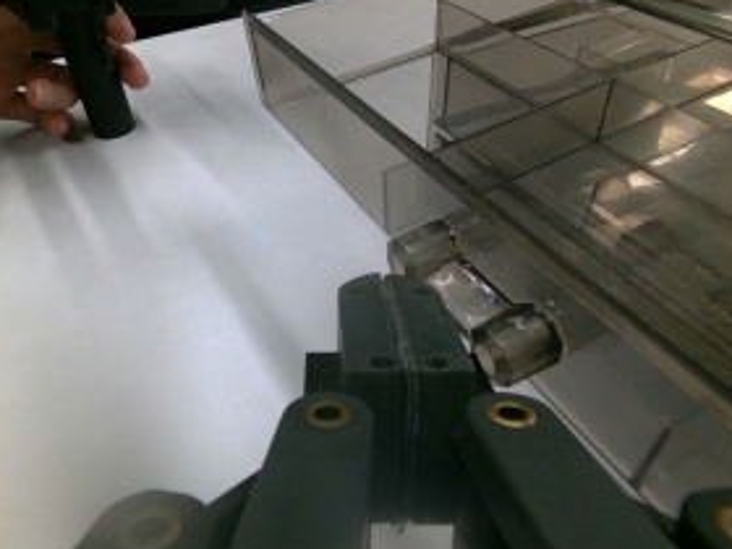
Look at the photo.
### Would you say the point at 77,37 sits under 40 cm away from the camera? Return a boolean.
true

